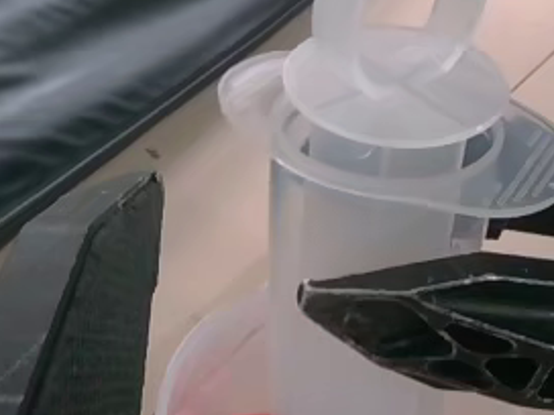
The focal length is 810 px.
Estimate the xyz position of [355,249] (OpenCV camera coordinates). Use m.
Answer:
(0.014, 0.007, 0.137)

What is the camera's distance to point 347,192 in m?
0.130

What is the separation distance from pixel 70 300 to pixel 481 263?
7.9 centimetres

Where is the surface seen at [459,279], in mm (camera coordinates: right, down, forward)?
(29, 11, 127)

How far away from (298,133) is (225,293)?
20.8cm

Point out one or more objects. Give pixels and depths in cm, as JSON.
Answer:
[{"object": "syringe", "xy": [351, 220], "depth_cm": 13.4}]

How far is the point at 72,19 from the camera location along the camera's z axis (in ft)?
1.259

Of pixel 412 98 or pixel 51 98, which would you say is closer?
pixel 412 98

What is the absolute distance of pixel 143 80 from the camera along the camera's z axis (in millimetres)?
380

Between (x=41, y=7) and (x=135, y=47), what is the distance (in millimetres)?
48

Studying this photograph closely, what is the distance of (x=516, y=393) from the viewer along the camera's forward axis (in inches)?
5.15

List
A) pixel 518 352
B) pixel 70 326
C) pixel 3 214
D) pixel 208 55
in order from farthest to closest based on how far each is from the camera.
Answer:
pixel 208 55 → pixel 3 214 → pixel 518 352 → pixel 70 326

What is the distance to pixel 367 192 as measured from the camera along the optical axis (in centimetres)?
12.8

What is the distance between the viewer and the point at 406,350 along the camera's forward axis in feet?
0.435

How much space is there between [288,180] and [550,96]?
46.1cm

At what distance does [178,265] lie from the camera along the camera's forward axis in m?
0.335

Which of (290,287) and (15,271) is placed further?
(290,287)

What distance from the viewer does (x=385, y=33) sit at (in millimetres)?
137
